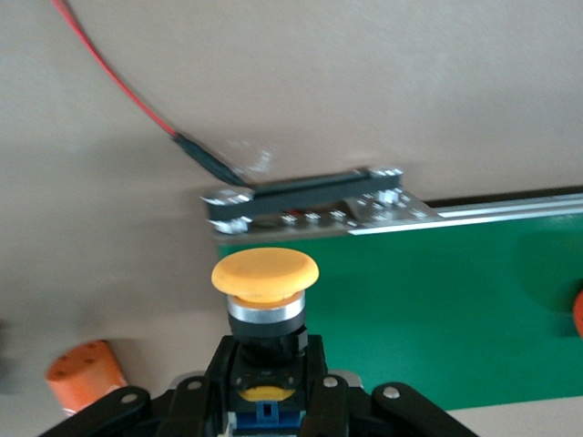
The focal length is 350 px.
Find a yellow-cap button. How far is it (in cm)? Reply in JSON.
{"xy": [266, 275], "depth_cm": 12.6}
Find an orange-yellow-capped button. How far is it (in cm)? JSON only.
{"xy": [86, 372], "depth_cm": 26.9}
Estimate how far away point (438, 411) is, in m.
0.100
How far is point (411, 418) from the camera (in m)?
0.096
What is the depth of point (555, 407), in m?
0.361
